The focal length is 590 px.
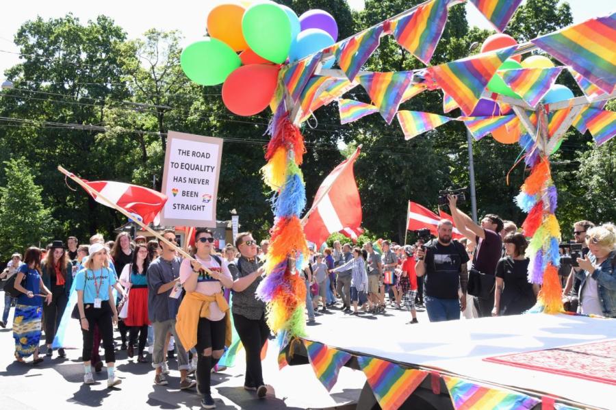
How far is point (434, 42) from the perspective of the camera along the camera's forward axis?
4945mm

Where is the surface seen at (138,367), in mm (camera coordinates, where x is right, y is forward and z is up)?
(-2715, 9531, -2600)

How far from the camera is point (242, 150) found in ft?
108

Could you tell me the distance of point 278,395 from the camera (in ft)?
24.8

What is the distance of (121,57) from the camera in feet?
124

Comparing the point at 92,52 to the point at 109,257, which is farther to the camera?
the point at 92,52

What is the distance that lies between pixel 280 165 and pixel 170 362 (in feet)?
17.3

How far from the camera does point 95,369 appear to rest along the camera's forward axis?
9078 mm

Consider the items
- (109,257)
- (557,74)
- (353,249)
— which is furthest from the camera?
(353,249)

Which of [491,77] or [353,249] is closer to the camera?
[491,77]

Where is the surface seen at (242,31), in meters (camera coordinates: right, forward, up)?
(-0.70, 6.34, 1.85)

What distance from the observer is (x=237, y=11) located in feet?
21.3

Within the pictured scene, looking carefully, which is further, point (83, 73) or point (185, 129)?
point (83, 73)

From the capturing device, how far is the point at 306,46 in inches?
254

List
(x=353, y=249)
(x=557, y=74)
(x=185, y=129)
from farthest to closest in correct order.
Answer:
(x=185, y=129)
(x=353, y=249)
(x=557, y=74)

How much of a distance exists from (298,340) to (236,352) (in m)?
3.11

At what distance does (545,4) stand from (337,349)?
126 ft

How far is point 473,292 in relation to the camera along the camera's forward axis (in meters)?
8.13

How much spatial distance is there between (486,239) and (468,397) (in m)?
5.00

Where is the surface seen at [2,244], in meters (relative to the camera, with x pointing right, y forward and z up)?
(-18.59, 36.19, -2.37)

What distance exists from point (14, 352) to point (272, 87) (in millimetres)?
7575

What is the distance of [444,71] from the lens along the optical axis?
207 inches

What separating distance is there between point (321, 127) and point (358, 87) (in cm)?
367
